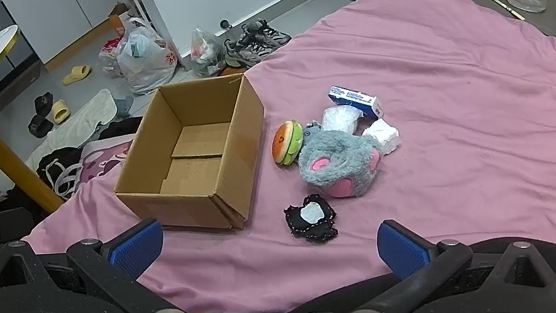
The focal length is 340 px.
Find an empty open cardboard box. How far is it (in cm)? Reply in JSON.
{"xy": [192, 160], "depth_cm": 50.9}
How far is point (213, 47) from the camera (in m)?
1.359
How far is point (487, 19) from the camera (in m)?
0.519
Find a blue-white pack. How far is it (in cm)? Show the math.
Position in the image: (356, 99)
Edge pixels: (328, 94), (381, 109)
Size in the image = sqrt((381 - 328)^2 + (109 - 94)^2) = 55 px
Actual size: about 7.7 cm
Distance = focal length * actual size / size in the image = 340 * 7.7 / 55 = 47.6 cm
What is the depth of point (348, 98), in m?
0.446
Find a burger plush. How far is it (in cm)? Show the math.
Position in the image: (288, 144)
Edge pixels: (279, 166), (295, 120)
Size in the image = sqrt((295 - 279)^2 + (166 - 120)^2) = 49 px
Actual size: about 6.5 cm
Distance = focal length * actual size / size in the image = 340 * 6.5 / 49 = 45.1 cm
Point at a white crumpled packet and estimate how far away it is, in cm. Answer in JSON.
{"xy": [383, 135], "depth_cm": 40.7}
